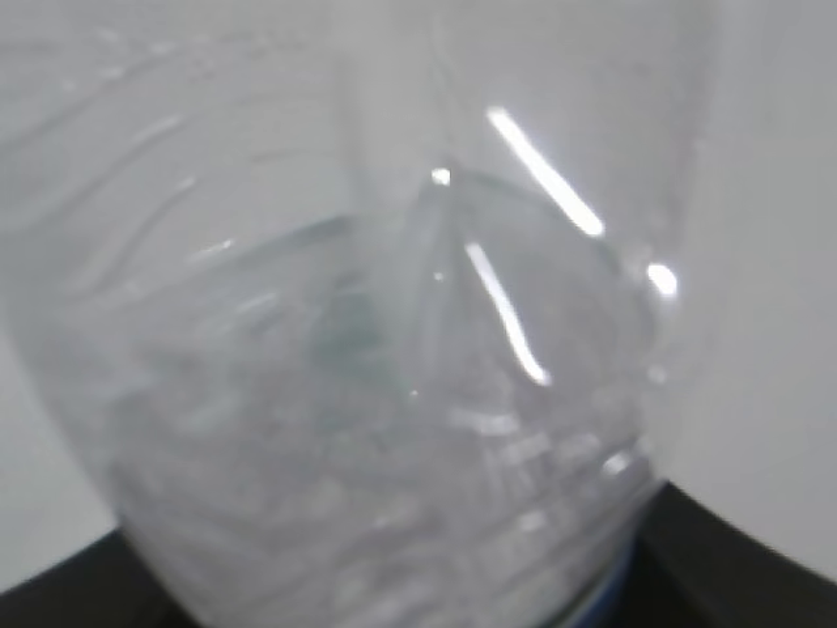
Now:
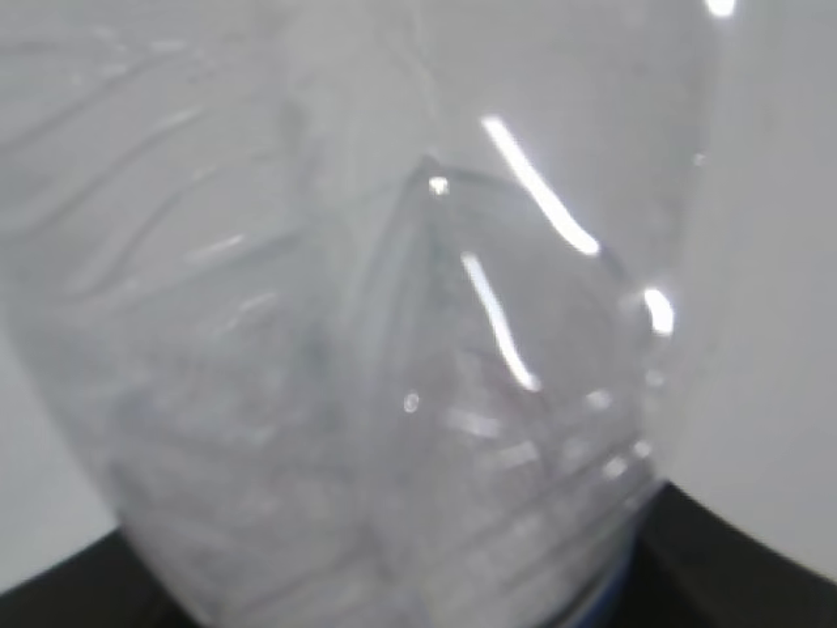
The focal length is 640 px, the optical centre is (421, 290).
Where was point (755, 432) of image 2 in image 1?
[775, 417]
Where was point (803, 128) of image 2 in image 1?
[814, 107]
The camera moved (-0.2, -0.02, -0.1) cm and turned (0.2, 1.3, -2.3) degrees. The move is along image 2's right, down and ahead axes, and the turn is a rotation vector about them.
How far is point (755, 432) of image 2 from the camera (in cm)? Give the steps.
In image 1: (775, 417)
Lens distortion: small
Corrected for the turn = (775, 417) rotated by (-0.2, -1.3, 2.3) degrees = (751, 431)
Disparity in x = 751 − 755 = -4 px, too small to triangulate
Depth by eye ≈ 25.0 cm
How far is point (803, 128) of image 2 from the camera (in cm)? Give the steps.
In image 1: (814, 107)
Lens distortion: small
Corrected for the turn = (814, 107) rotated by (-0.2, -1.3, 2.3) degrees = (801, 127)
Disparity in x = 801 − 803 = -2 px, too small to triangulate
Depth by eye ≈ 29.8 cm
